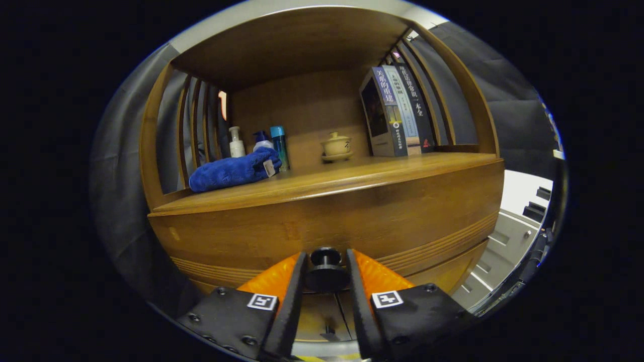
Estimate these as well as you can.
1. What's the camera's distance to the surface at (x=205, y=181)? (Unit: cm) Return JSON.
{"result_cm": 26.8}
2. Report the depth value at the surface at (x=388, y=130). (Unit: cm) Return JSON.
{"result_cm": 32.2}
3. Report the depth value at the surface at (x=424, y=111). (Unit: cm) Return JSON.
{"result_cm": 29.3}
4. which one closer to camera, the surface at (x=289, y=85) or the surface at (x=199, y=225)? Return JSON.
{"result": "surface at (x=199, y=225)"}
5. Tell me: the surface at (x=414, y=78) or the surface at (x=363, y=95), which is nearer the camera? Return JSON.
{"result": "surface at (x=414, y=78)"}
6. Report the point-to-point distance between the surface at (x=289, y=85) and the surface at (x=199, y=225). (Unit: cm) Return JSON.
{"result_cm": 57.2}
